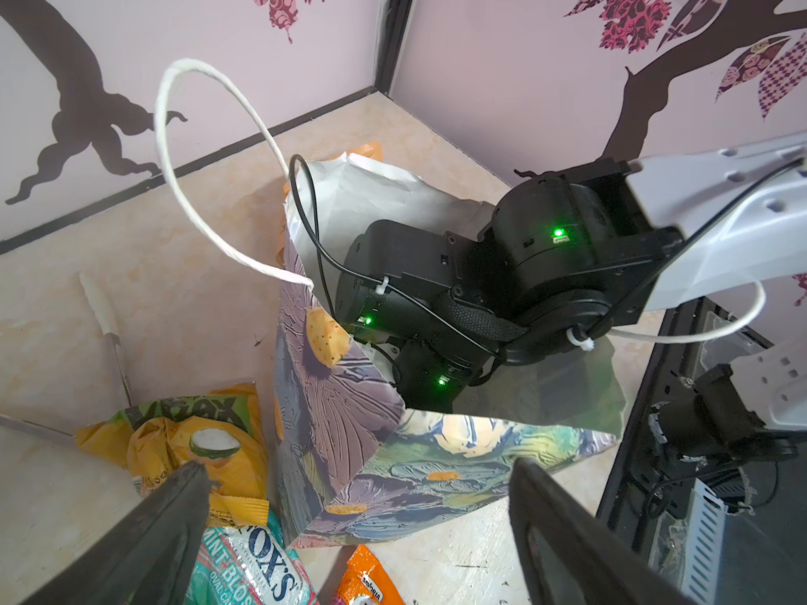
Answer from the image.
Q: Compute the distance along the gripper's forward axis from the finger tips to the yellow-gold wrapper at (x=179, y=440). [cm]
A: approx. 13.9 centimeters
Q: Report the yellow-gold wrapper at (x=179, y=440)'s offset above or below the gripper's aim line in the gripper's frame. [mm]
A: 146 millimeters down
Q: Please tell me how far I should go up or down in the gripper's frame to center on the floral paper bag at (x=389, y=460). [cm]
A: 3.7 centimeters down
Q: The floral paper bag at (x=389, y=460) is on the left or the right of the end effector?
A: right
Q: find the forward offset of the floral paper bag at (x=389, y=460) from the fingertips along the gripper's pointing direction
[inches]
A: approx. 1.4 inches
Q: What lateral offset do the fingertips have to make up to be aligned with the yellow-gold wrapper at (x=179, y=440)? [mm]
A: 145 millimeters left
